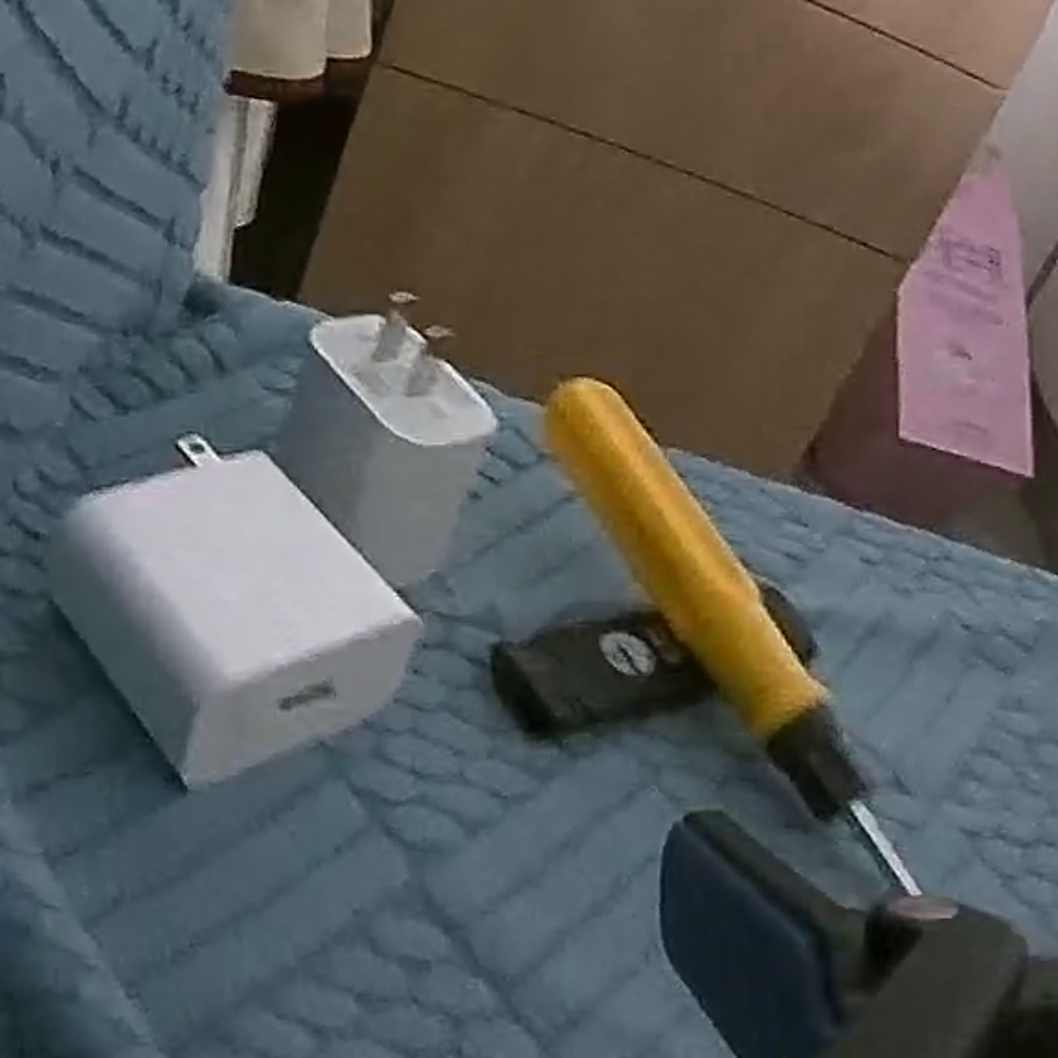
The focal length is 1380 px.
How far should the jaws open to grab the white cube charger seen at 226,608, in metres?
Close to 0.05 metres.
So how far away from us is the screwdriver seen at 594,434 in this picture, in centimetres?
Approximately 30 centimetres.
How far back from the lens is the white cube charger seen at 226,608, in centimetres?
It's roughly 24 centimetres from the lens.
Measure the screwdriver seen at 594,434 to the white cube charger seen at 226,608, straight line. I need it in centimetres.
About 10 centimetres, straight-line.
